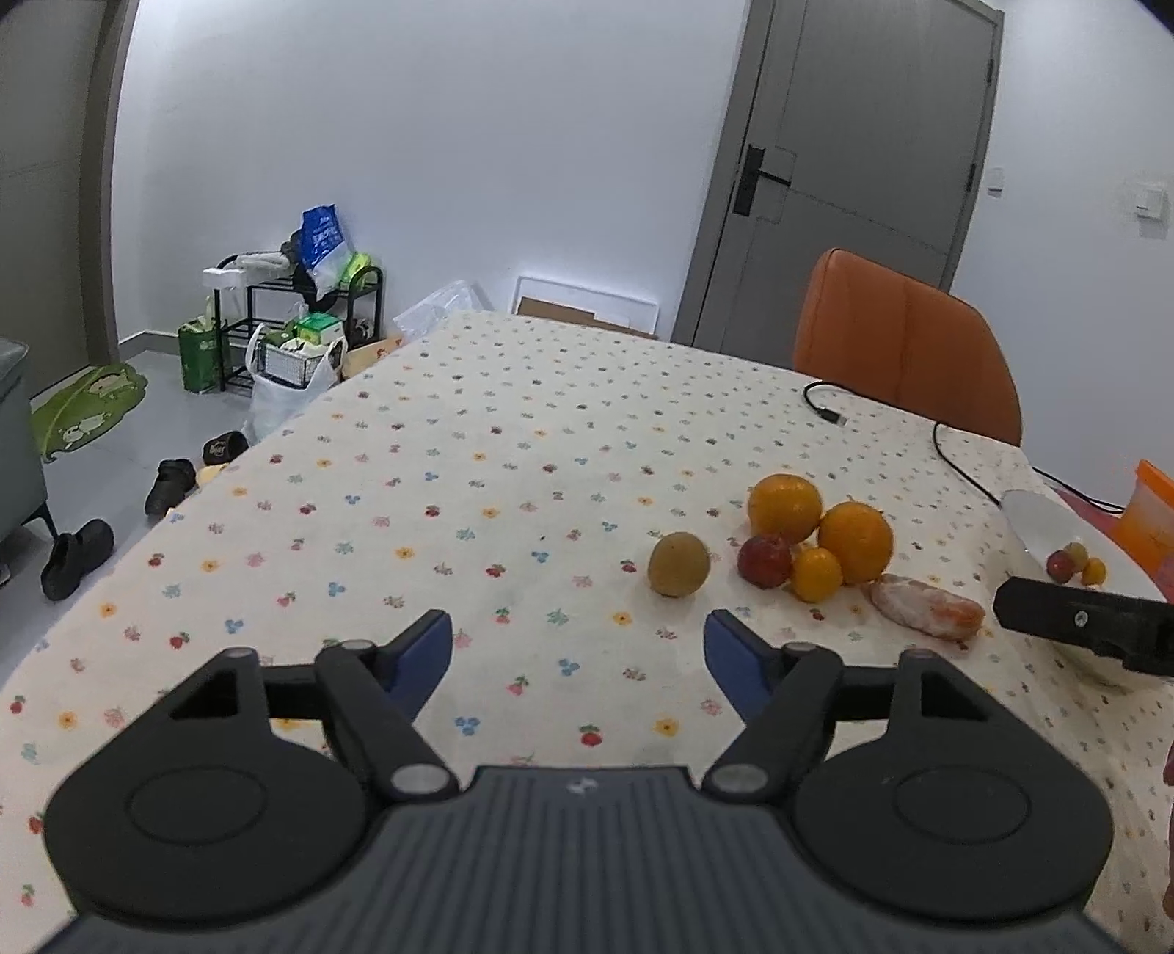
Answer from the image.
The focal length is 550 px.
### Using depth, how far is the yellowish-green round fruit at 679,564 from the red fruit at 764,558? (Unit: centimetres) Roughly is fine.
5 cm or so.

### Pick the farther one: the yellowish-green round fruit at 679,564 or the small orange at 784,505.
The small orange, by depth.

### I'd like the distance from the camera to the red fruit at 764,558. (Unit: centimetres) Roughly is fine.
Maybe 23 cm.

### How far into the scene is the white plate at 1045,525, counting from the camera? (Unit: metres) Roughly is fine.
Depth: 0.31 m.

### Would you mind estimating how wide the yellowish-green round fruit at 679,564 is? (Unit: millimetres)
I'd put it at 25 mm.

